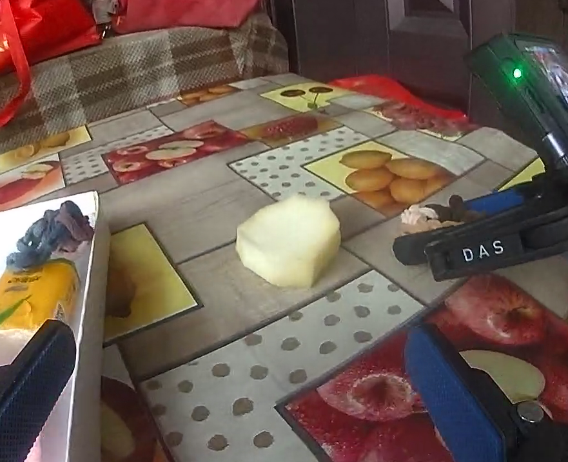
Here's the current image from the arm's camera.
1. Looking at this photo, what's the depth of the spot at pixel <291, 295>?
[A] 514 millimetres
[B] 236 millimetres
B
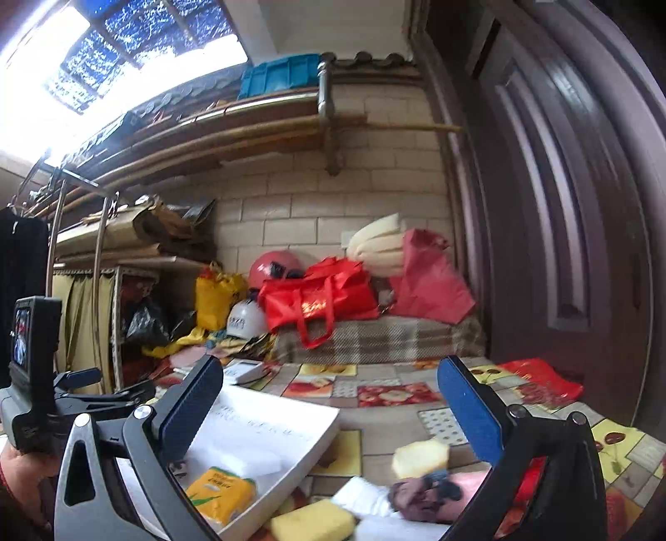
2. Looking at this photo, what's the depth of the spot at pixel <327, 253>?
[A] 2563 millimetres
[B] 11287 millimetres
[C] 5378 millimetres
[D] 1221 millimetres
D
